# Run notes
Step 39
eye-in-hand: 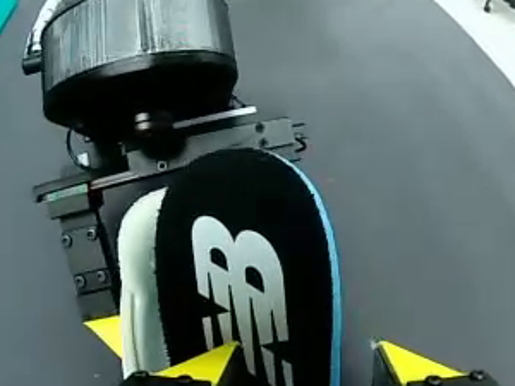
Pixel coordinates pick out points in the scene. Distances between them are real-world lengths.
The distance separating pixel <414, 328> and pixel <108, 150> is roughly 21.1 cm.
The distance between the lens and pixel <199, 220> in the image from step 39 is 11.9 cm.
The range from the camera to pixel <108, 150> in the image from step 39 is 16.4 cm.
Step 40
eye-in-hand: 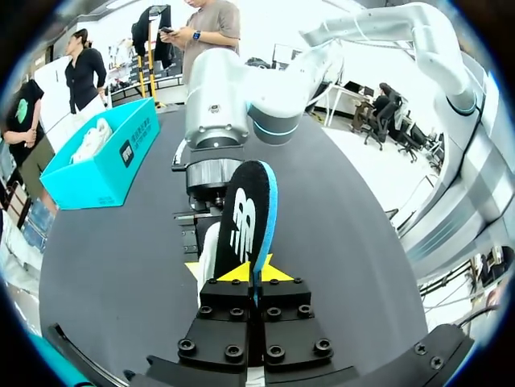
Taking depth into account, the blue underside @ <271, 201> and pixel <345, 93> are 388.2 cm apart.
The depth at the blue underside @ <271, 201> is 10.2 cm.
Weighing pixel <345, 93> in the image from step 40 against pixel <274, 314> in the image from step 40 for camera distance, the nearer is pixel <274, 314> in the image from step 40.
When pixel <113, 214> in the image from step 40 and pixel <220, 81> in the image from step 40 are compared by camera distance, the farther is pixel <113, 214> in the image from step 40.
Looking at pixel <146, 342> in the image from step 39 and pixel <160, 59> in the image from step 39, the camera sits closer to pixel <160, 59> in the image from step 39.
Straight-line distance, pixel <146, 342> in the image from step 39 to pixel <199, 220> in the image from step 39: 5.6 cm.
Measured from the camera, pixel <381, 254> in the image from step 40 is 28.7 cm away.
